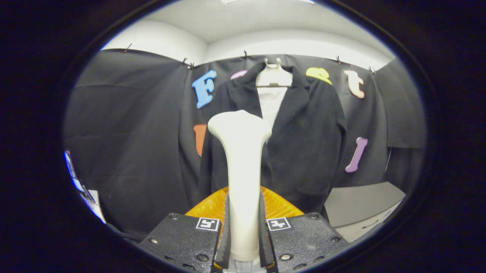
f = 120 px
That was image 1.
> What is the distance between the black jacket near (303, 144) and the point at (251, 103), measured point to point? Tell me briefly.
Best guess: 18.2 cm.
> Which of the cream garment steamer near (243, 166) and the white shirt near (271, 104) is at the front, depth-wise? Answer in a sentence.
The cream garment steamer is closer.
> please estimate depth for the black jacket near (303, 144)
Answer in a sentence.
That's 27.9 cm.
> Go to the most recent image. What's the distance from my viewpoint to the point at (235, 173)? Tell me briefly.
11.5 cm.
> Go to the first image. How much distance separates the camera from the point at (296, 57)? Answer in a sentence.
The camera is 68.7 cm from the point at (296, 57).
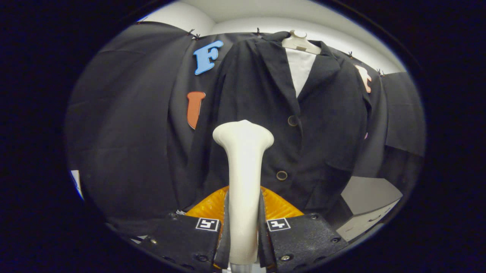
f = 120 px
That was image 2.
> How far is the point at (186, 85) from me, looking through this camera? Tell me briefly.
71.0 cm from the camera.
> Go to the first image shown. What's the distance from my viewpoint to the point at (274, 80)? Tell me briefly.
32.0 cm from the camera.
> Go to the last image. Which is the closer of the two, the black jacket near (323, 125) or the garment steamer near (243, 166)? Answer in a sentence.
The garment steamer is closer to the camera.
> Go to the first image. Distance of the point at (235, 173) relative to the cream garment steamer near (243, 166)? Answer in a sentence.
I get 1.1 cm.
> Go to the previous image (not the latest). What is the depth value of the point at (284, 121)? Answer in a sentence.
The camera is 27.7 cm from the point at (284, 121).
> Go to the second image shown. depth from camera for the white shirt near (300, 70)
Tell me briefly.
Estimated at 20.7 cm.
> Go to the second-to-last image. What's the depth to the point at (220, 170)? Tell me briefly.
31.7 cm, roughly.
